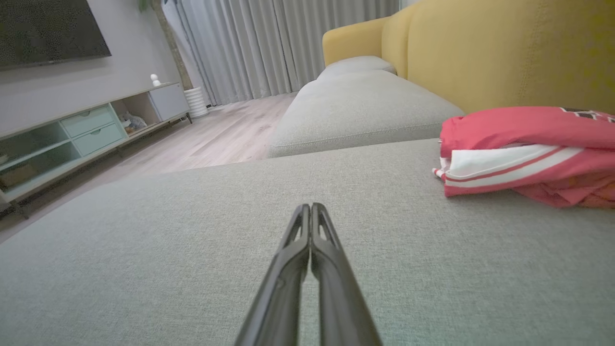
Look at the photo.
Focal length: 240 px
**How far back from the lens is the point at 47,199 in meters? Digits only.**
1.601

**Is the point at 398,253 nearer to the camera than the point at 510,322, or the other way round?**
point at 510,322

**How much deeper does the point at 226,119 sit in the image than the point at 542,59 in meters? Digits only.**
2.346

